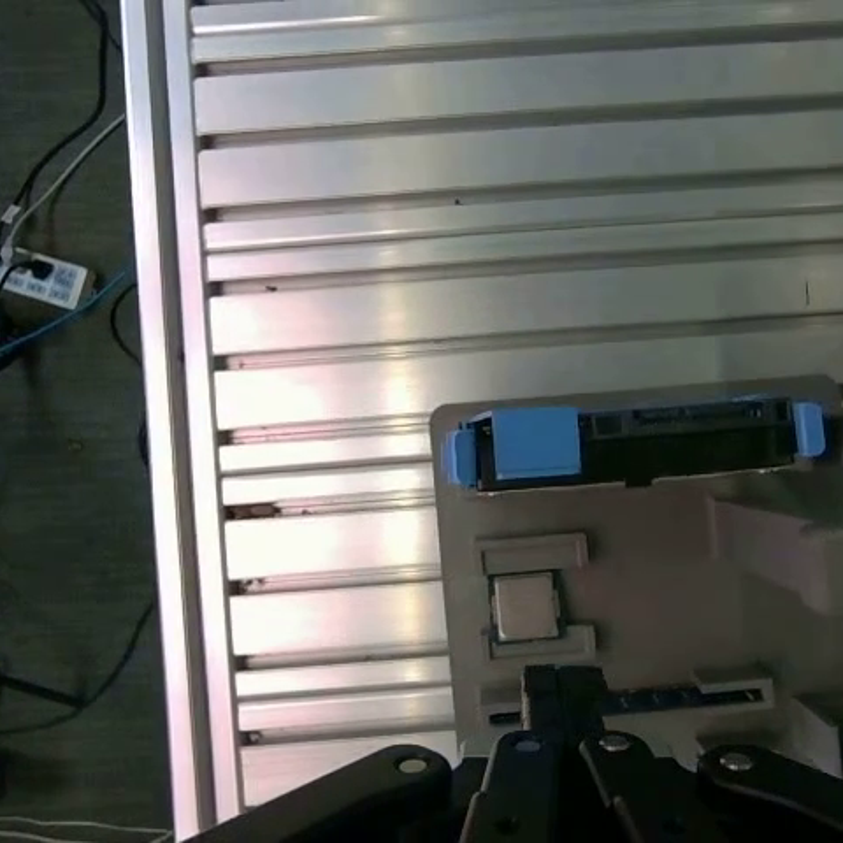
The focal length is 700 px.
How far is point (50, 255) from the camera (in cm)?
121.2
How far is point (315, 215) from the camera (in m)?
0.38
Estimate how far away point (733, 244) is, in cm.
37.8
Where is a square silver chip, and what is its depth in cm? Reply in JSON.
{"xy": [522, 608], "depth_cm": 35.3}
